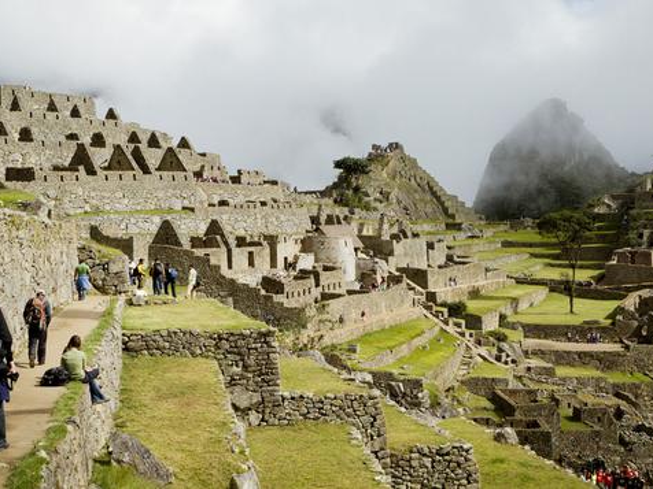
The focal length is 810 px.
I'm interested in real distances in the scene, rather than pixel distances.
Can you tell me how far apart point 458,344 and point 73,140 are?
2056 cm

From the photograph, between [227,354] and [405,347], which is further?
[405,347]

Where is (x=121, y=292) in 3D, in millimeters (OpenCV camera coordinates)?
(-4897, 1147, 19423)

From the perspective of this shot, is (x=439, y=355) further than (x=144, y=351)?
Yes

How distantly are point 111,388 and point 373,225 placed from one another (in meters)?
51.4

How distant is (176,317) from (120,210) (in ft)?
64.2

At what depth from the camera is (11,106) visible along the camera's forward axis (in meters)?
39.3

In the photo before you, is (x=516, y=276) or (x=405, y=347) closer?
(x=405, y=347)

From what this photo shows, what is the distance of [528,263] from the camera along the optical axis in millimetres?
69125

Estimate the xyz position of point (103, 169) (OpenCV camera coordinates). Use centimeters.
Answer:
(-1009, -342, 3685)

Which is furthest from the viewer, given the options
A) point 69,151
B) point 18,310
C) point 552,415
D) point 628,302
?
point 628,302

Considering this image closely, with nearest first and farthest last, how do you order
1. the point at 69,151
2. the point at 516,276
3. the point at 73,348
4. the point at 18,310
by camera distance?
the point at 73,348, the point at 18,310, the point at 69,151, the point at 516,276

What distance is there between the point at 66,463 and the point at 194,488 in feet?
6.81

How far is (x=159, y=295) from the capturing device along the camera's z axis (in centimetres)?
1947

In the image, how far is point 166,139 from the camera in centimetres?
4533

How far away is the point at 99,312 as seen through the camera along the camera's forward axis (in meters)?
14.4

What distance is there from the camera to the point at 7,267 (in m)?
10.6

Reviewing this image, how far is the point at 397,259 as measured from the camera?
48.1 metres

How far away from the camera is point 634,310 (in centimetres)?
4695

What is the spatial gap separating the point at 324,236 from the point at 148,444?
3024cm

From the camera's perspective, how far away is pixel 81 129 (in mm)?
40328

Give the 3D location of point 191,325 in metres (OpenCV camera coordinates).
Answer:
(-2.24, 1.34, 13.44)

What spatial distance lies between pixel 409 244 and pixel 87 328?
3867 centimetres
